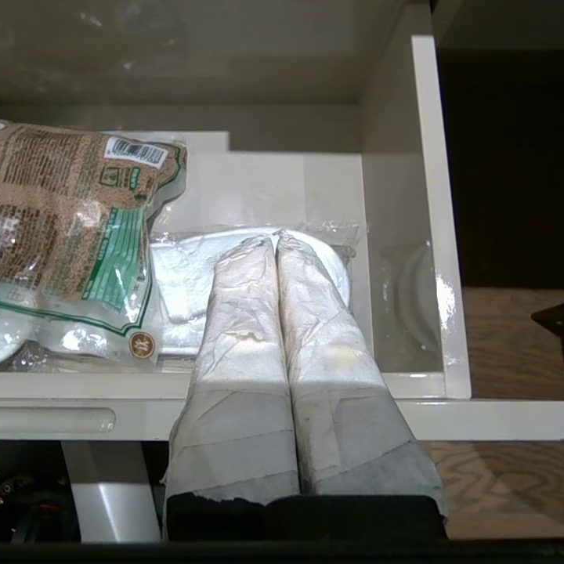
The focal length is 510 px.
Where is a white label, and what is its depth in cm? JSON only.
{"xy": [124, 150], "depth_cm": 44.3}
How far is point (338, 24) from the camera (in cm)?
37.9
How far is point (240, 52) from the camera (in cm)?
41.6
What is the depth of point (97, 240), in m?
0.418
